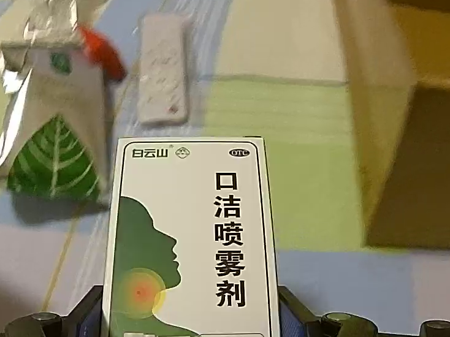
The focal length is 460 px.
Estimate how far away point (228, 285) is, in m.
0.13
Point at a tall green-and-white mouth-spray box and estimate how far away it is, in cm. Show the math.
Pixel: (189, 291)
Opposite edges: (105, 280), (276, 280)
Apparent span = 276 − 105 = 171 px
True span ≈ 5.0 cm
Depth = focal length × true span ÷ apparent span = 460 × 5.0 ÷ 171 = 13.5 cm
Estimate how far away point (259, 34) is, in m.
0.44
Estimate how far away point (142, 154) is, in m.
0.15
